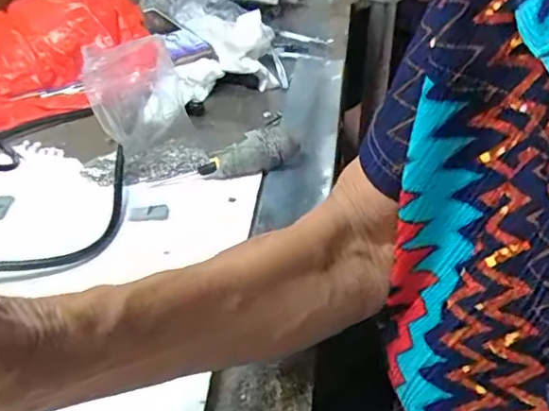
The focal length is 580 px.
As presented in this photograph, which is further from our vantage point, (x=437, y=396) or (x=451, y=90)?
(x=437, y=396)

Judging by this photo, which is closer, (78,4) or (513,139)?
(513,139)

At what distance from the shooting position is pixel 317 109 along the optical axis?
55.8 cm

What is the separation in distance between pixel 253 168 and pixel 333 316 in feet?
0.65

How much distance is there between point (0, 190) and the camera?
521mm

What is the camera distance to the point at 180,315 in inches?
8.79

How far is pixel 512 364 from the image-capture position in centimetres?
23.3

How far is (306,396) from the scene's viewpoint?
302mm

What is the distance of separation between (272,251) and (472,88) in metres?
0.11

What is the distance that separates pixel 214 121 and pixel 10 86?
22.1cm

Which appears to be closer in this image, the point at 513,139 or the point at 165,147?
the point at 513,139

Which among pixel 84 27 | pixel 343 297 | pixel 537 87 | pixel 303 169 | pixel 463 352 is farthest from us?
pixel 84 27

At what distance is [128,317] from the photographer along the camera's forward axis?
202mm

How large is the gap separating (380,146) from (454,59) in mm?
61

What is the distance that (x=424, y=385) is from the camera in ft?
0.89

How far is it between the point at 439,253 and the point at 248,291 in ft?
0.32

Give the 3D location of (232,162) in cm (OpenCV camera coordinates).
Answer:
(-3.3, -3.5, 46.2)

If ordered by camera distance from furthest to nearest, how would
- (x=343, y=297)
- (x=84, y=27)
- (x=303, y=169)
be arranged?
(x=84, y=27) > (x=303, y=169) > (x=343, y=297)

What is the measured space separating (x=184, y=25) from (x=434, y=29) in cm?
48.8

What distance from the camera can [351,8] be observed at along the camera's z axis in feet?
2.72

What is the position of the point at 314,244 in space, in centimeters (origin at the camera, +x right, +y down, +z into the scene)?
(1.9, 1.8, 28.0)

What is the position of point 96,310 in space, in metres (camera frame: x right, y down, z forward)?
(-0.059, 0.035, 0.195)

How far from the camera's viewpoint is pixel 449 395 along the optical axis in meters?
0.26
